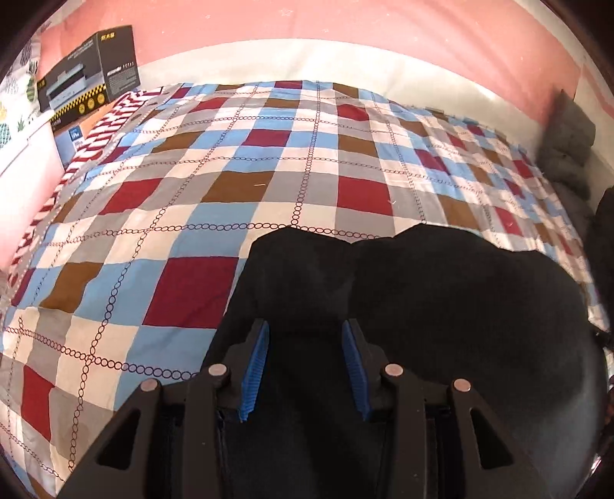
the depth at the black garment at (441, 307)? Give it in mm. Its depth is about 140 millimetres.
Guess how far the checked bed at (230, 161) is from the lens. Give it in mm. The depth is 303 millimetres.
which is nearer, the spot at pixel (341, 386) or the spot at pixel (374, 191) Going with the spot at pixel (341, 386).
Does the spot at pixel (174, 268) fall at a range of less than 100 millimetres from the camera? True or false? False
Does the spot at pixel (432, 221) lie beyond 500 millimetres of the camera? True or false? False
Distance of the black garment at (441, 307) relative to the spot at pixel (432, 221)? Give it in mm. It's about 174 millimetres.
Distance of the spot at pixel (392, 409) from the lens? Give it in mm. I'd say 62 millimetres.
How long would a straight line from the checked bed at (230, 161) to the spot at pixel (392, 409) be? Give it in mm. roughly 336 millimetres
